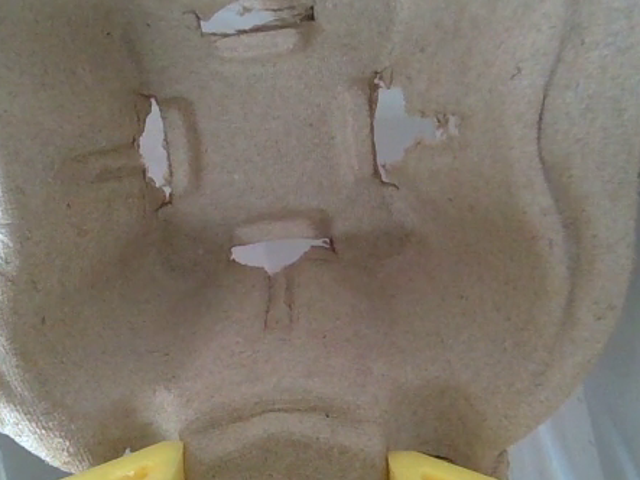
For the log: distance between pixel (156, 304) and pixel (110, 46) (inches)? No need to be exact.
2 inches
Find the depth of pixel (353, 365). (in inches) No need to be exact.
4 inches
Estimate how far from the lens the slotted cup well at (270, 194) is. (in inches) No need to be exact.
5 inches
What's the spatial distance between the slotted cup well at (270, 194) and pixel (541, 20) (inches)? No need to be exact.
2 inches
From where this photo was taken, how far away is pixel (110, 46) (inches)? No need to be exact.
4 inches
does the camera sit more than 2 inches from pixel (293, 116)
Answer yes or no.
yes
